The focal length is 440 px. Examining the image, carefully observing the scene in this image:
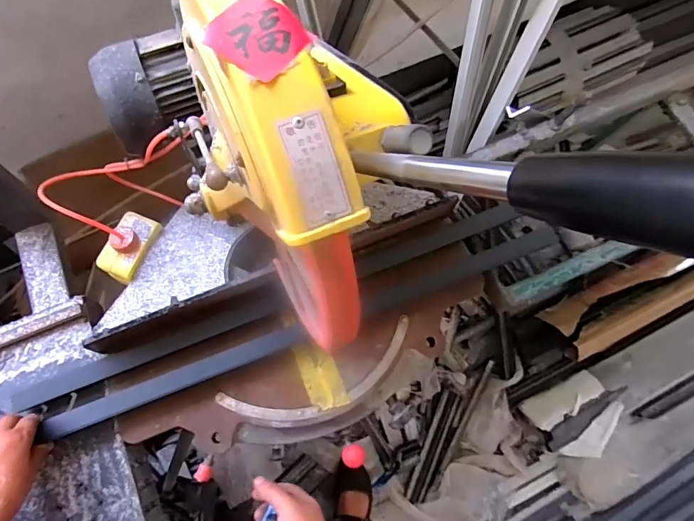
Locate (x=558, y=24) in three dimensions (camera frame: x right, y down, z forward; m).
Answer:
(0.670, -0.768, 1.518)

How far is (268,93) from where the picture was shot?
23.3cm

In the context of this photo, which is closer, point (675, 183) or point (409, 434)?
point (675, 183)

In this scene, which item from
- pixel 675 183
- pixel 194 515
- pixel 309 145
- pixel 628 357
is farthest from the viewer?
pixel 628 357

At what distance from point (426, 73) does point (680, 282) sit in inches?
37.61

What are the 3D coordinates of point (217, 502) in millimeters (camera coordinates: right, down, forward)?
(-341, 620, 1136)

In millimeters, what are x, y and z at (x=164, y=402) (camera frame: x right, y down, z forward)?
(-259, 200, 604)

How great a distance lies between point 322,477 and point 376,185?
871 mm

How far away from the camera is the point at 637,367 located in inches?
57.26

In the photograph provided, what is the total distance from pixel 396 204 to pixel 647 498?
1185mm

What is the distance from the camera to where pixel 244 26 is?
0.237m

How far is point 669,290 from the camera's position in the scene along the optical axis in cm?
141.0

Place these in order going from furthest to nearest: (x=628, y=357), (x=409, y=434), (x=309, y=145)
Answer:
(x=628, y=357), (x=409, y=434), (x=309, y=145)

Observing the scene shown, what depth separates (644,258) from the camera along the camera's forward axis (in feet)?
5.208

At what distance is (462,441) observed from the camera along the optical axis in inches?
52.37

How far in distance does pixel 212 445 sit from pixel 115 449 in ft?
0.429

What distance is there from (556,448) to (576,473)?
96 millimetres

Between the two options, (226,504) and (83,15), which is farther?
(226,504)

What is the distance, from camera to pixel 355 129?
0.382 meters

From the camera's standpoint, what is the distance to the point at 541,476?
1.340 meters

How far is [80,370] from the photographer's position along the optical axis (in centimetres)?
58.2

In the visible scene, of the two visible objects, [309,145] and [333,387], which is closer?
[309,145]

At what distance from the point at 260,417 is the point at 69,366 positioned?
28.7 centimetres
